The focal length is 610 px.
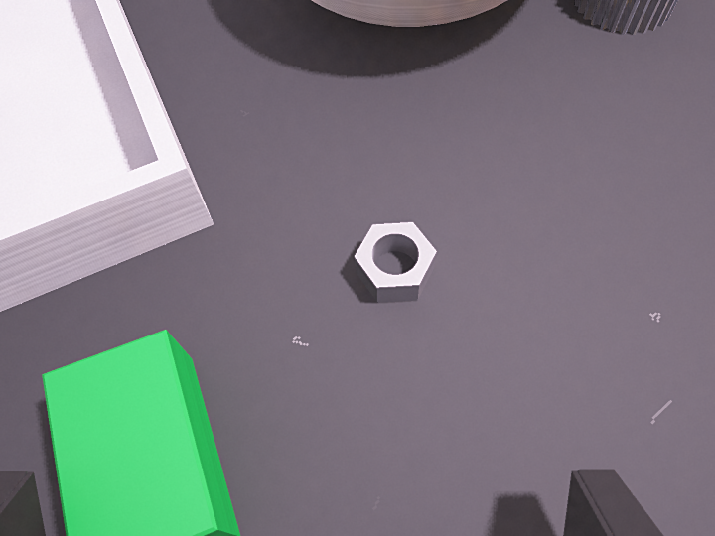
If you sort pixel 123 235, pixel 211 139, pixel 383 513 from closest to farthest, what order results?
pixel 383 513 → pixel 123 235 → pixel 211 139

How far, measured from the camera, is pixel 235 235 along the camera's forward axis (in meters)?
0.181

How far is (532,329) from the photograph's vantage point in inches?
6.45

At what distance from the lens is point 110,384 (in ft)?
0.452

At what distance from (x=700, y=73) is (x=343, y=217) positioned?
0.425 feet

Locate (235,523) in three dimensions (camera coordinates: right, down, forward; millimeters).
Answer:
(-28, 60, 142)

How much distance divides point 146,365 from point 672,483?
0.415ft

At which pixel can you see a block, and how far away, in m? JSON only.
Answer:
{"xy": [136, 445], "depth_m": 0.131}

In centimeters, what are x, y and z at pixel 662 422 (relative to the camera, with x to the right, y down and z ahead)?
(7.6, 3.8, 15.1)

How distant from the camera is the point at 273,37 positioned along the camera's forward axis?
0.219 metres

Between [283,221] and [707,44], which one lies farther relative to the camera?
[707,44]

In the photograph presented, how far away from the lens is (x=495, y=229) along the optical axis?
17.8 cm

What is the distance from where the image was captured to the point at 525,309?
16.7 cm

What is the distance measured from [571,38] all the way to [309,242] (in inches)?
4.69

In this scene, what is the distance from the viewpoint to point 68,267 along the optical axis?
170mm

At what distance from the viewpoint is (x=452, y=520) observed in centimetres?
14.3

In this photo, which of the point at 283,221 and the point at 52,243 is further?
the point at 283,221

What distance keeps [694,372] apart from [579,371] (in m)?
0.029

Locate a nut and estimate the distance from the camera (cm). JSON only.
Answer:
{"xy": [397, 242], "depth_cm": 17.2}
